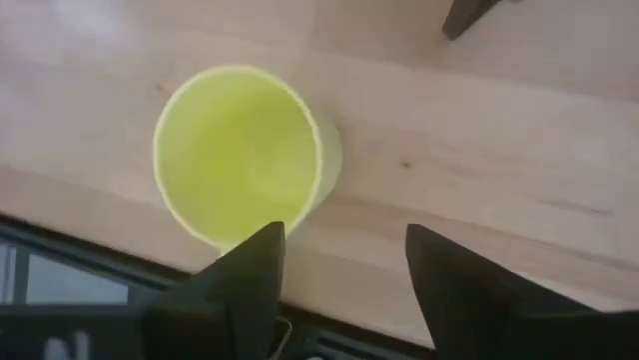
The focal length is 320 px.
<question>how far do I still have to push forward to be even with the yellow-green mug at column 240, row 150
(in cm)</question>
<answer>Still 12.4 centimetres.</answer>
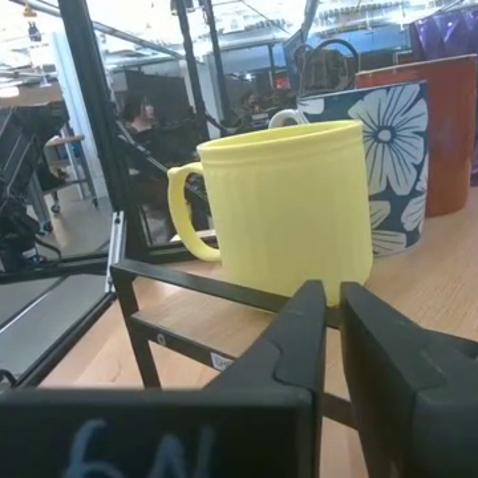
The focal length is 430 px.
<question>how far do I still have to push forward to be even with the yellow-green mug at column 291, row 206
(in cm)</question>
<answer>Still 9.5 centimetres.</answer>
